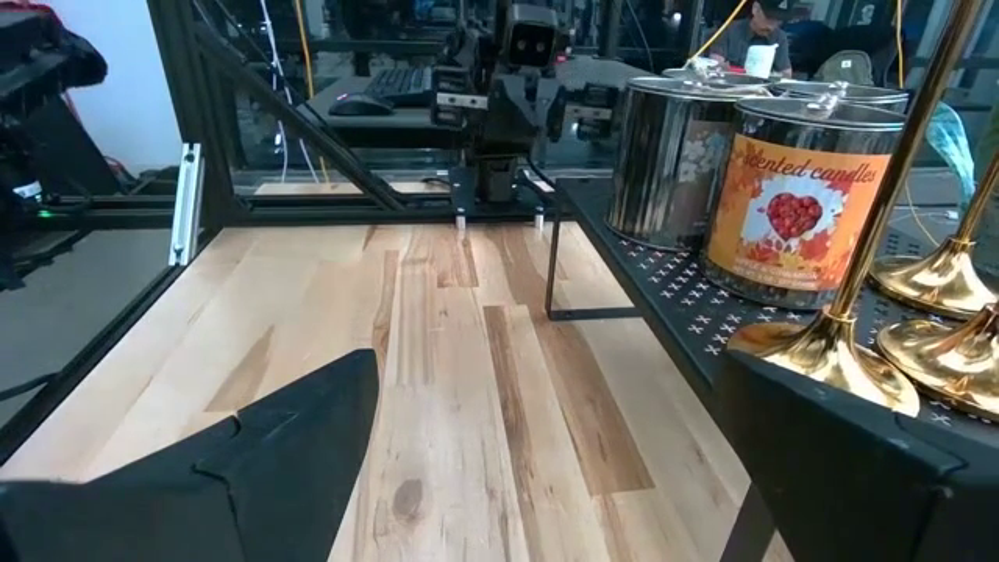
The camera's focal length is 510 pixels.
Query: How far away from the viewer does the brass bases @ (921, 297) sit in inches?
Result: ~10.0 inches
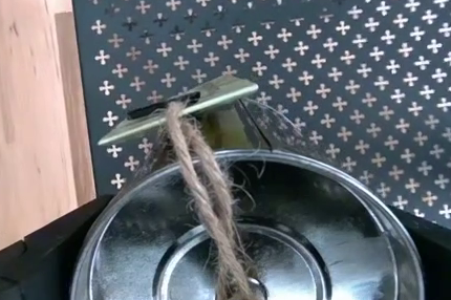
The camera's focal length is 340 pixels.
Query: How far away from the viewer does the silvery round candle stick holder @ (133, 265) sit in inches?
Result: ~3.1 inches
